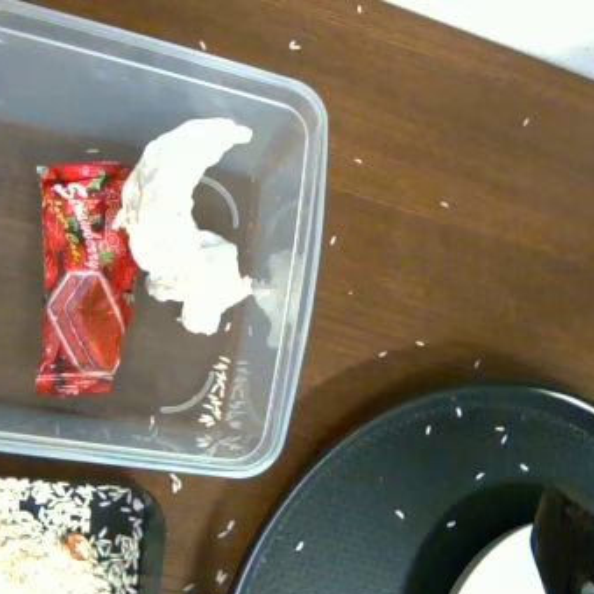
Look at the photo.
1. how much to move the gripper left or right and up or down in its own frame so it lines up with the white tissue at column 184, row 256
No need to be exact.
4 cm to the left, then 4 cm down
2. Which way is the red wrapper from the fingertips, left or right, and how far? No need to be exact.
10 cm to the left
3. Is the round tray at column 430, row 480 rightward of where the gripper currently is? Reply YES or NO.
YES
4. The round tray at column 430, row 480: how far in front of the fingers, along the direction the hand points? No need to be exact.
~21 cm
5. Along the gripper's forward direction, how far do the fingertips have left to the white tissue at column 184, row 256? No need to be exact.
~24 cm
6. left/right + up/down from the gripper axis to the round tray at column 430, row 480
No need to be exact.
11 cm to the right, then 18 cm down
